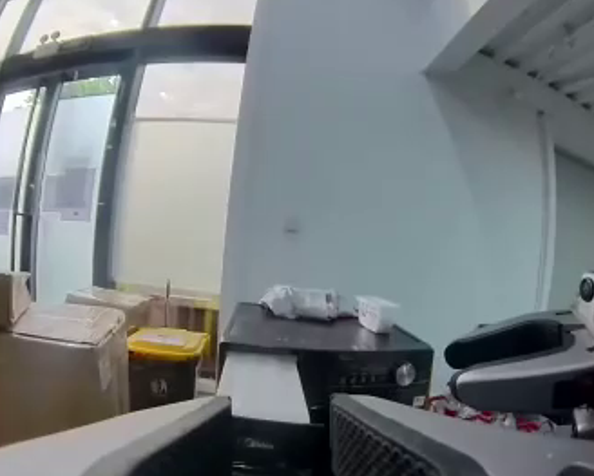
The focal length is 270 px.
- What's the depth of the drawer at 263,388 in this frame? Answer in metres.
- I'd estimate 0.495 m.
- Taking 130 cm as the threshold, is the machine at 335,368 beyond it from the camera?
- No
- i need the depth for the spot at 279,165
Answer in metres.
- It's 1.592 m away.
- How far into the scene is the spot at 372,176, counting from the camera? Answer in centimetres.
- 164.9 cm from the camera.
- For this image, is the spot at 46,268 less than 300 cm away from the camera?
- Yes
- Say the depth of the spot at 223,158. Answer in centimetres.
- Its depth is about 189.2 cm.
